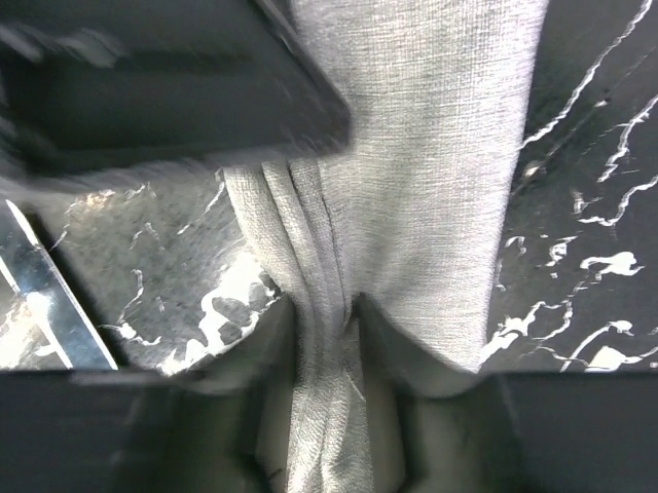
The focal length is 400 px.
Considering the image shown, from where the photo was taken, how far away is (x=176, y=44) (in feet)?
0.257

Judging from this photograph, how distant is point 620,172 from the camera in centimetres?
14.2

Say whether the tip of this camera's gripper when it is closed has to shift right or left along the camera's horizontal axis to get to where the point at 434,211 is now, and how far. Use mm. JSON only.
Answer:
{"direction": "right", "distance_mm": 36}

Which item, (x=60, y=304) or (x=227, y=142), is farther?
(x=60, y=304)

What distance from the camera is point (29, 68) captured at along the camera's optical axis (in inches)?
2.67

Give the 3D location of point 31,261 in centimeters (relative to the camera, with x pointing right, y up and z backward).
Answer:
(-11.1, -0.4, -14.6)

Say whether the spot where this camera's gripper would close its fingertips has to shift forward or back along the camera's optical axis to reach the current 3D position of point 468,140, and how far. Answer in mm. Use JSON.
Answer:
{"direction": "back", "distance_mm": 24}

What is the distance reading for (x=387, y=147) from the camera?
13.0 cm

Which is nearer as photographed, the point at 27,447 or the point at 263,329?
the point at 27,447

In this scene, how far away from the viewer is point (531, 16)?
0.117m

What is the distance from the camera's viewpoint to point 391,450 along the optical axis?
68 millimetres

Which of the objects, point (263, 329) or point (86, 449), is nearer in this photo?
point (86, 449)

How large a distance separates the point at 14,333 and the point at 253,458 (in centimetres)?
14.9

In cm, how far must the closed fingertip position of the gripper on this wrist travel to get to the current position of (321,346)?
1.7

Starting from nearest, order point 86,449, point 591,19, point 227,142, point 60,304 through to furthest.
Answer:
point 86,449 → point 227,142 → point 591,19 → point 60,304

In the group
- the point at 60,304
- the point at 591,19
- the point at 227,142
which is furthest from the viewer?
the point at 60,304

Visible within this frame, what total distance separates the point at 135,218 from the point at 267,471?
10.4cm

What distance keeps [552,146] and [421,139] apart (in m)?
0.049

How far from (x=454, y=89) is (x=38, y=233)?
150 mm

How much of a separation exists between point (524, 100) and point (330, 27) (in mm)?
65

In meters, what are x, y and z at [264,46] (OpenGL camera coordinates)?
(-0.015, 0.045, -0.088)

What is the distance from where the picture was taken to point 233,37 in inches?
3.30

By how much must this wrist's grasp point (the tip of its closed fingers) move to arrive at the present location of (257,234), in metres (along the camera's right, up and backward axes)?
(-0.024, 0.025, 0.011)

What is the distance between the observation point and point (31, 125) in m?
0.069

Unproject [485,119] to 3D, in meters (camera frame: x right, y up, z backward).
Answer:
(0.047, 0.040, -0.123)

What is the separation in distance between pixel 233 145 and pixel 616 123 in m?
0.129

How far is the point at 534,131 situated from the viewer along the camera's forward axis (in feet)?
0.446
